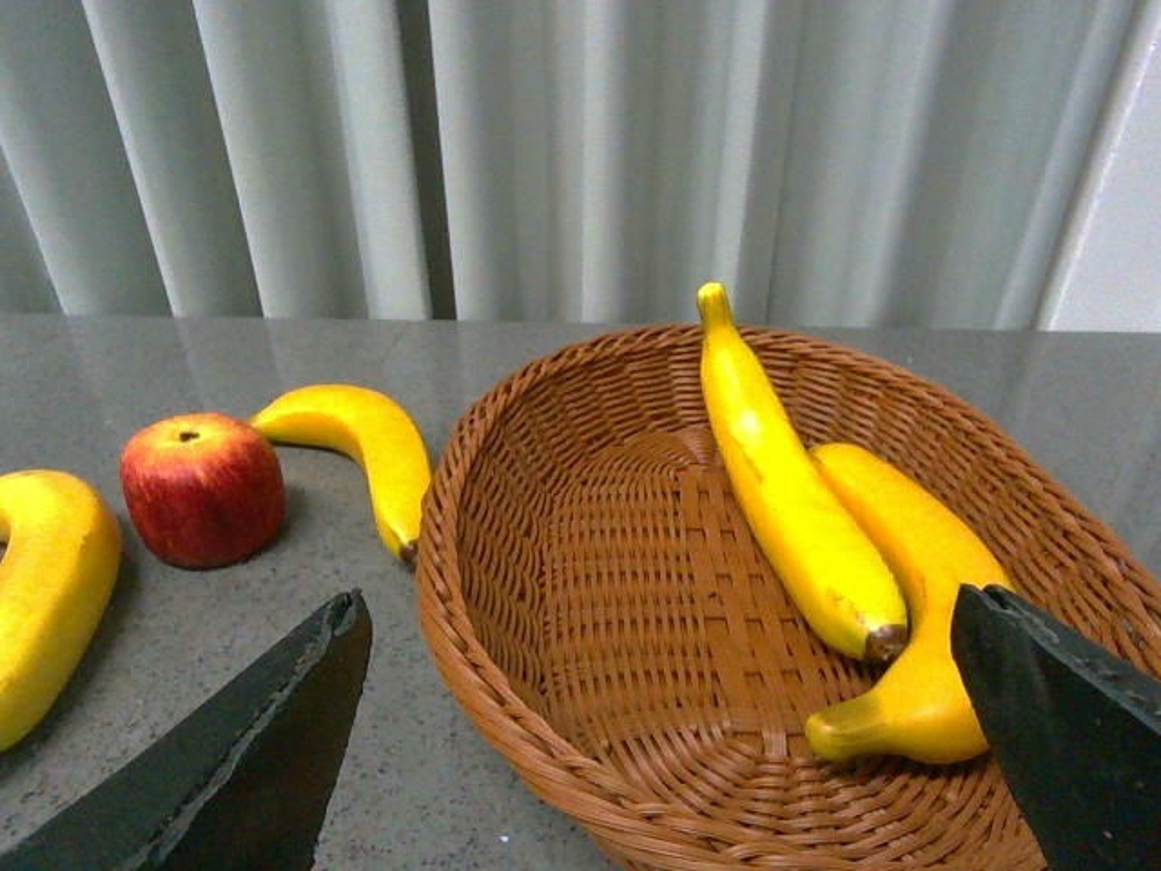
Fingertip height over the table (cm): 16
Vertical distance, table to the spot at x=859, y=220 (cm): 9
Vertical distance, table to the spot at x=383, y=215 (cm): 9
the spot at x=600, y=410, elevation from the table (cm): 3
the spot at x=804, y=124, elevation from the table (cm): 16
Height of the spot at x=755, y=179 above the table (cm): 13
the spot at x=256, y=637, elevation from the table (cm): 0
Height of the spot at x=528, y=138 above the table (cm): 15
